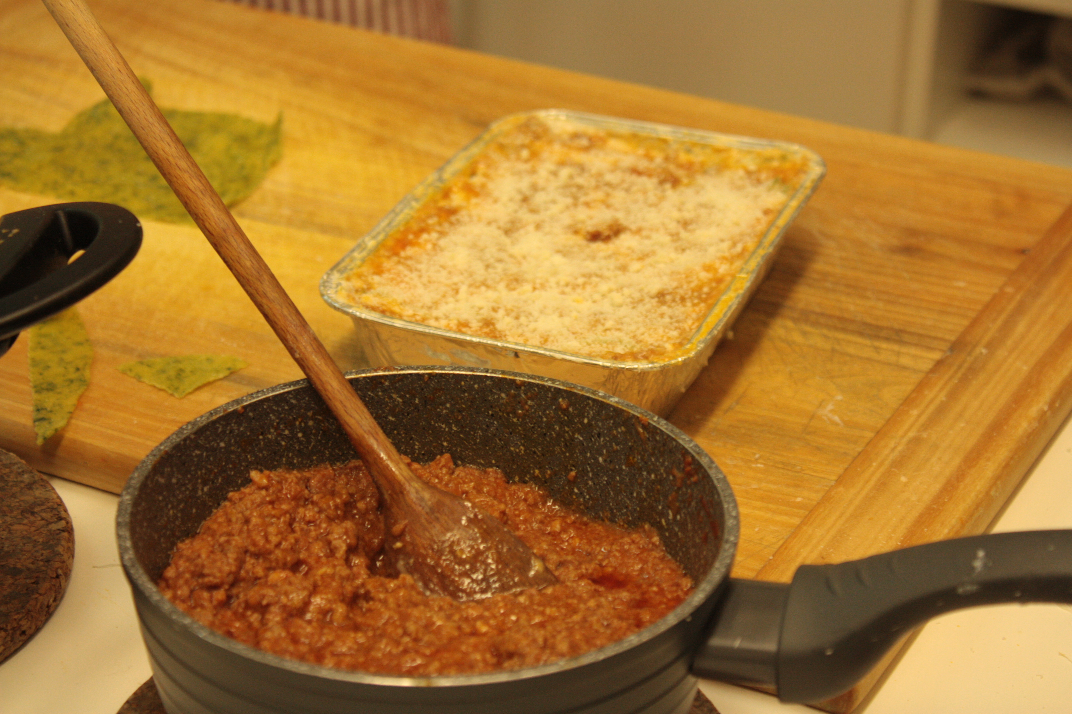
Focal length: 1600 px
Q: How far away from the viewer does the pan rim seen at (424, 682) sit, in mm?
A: Estimated at 467mm.
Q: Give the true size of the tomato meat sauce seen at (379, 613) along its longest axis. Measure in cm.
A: It measures roughly 17.7cm.
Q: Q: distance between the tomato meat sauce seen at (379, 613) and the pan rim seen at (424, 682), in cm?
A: Best guess: 6.8cm.
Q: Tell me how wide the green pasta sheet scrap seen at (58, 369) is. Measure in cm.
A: My estimate is 2.7cm.
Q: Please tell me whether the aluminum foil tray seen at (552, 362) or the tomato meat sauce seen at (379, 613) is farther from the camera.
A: It would be the aluminum foil tray.
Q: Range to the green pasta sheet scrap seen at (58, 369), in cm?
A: It's about 73.2cm away.
